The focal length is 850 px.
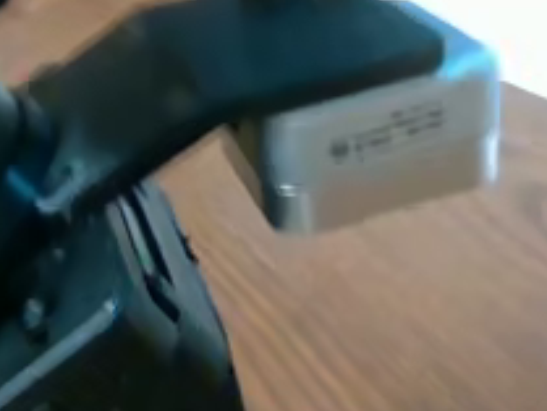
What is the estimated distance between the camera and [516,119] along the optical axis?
24.40 inches

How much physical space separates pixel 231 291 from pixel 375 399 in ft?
0.385

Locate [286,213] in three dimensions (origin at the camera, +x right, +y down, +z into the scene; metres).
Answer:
(0.002, 0.002, 0.142)

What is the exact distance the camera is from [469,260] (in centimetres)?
49.6

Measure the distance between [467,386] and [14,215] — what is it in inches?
12.92

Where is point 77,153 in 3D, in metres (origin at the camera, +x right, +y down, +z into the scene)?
(-0.033, -0.009, 0.140)

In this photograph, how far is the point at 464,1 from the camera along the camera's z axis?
0.680 meters

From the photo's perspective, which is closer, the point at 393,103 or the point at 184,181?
the point at 393,103

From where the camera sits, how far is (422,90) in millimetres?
138

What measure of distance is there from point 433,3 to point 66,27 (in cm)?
37.3

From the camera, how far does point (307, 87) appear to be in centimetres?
13.4

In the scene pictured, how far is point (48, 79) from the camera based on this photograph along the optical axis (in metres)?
0.161

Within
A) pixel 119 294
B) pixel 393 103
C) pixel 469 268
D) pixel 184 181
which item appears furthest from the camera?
pixel 184 181

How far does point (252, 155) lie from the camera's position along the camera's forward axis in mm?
141

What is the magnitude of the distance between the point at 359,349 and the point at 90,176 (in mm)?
331

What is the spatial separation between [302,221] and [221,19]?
0.125 feet

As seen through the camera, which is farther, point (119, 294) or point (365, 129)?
point (365, 129)

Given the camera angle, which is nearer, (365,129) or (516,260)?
(365,129)

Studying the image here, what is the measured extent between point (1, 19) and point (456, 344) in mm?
672

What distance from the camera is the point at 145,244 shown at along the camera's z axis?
0.146 metres

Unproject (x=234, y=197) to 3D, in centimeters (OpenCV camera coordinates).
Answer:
(-2.8, -0.4, 57.8)

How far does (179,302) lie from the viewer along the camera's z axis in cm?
13.7

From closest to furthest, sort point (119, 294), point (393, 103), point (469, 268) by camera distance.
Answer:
point (119, 294)
point (393, 103)
point (469, 268)
